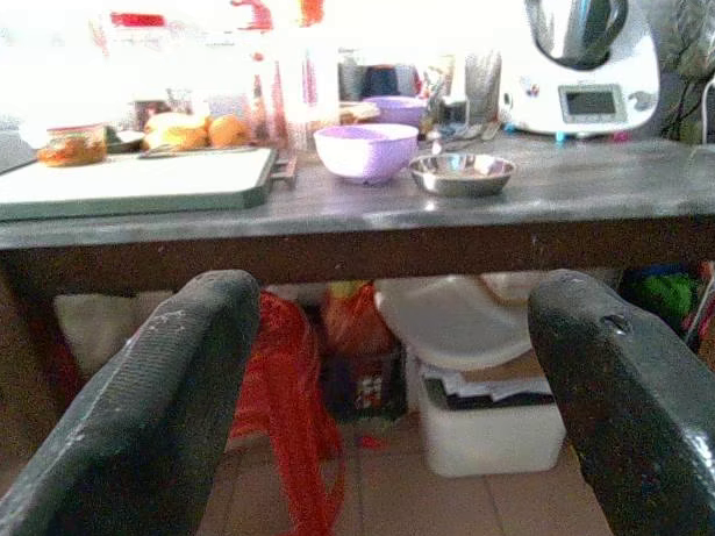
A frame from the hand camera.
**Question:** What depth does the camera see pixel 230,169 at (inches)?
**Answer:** 26.1 inches.

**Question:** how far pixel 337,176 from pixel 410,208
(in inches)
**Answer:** 7.2 inches.

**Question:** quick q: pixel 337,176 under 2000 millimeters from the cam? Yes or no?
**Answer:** Yes.

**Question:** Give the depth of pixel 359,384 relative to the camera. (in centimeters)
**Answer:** 120.7 centimeters.

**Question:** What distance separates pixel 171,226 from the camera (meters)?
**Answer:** 0.511 meters.

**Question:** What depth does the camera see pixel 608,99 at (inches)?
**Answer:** 34.6 inches.

